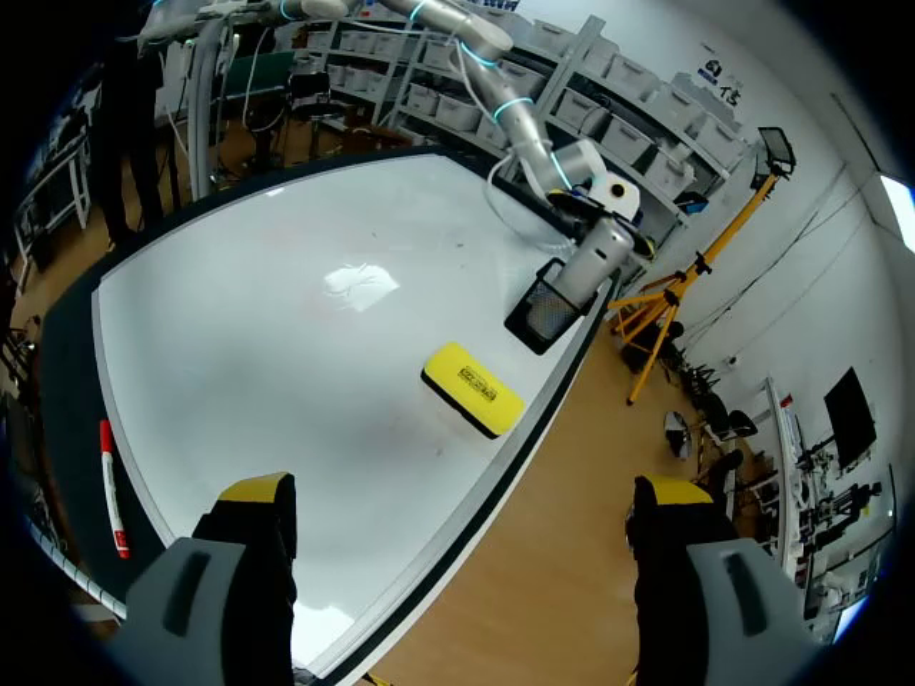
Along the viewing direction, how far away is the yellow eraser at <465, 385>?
roughly 307 mm
